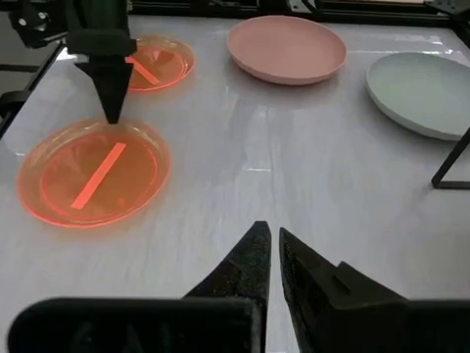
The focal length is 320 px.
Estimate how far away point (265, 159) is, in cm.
38.4
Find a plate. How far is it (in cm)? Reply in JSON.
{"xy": [286, 49], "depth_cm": 54.1}
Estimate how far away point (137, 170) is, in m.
0.361
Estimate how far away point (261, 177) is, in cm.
36.4
